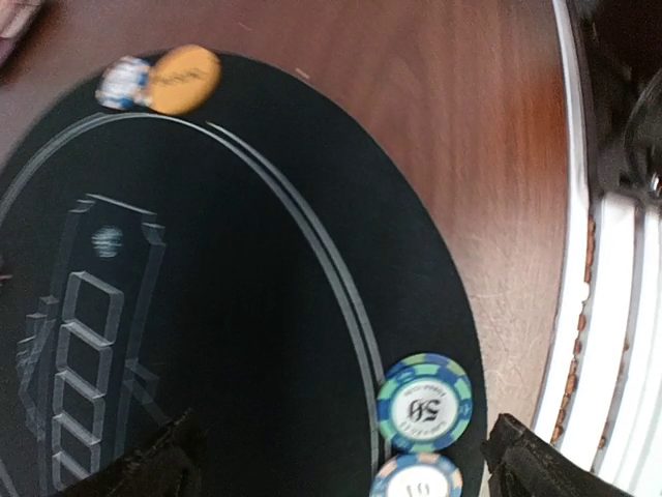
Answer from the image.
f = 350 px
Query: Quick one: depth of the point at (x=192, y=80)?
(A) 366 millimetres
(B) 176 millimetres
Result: B
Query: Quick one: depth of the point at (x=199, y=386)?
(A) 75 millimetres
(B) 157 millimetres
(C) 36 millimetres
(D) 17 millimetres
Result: B
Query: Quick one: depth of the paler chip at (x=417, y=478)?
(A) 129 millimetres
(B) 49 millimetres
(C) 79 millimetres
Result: A
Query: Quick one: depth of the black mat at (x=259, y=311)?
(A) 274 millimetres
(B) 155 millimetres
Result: B
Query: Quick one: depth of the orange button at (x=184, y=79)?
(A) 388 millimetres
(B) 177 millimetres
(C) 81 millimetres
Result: B
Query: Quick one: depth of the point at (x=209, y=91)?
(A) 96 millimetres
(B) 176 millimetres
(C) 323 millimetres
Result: B
